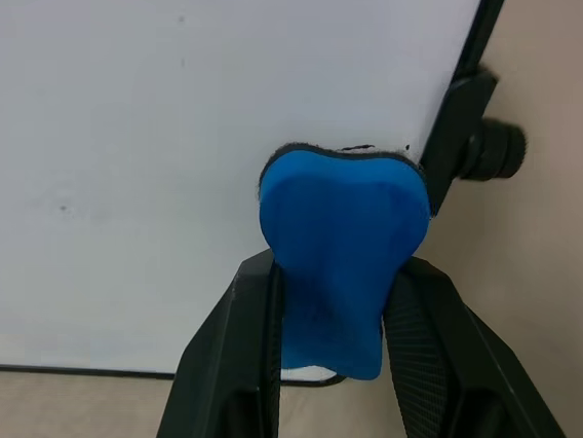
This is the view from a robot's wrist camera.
blue eraser position in the image: (341, 255)
sensor-to-black side knob distance: 10 cm
the point at (422, 65) camera depth: 8 cm
the point at (345, 186) depth (from camera): 8 cm
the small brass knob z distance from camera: small brass knob not found
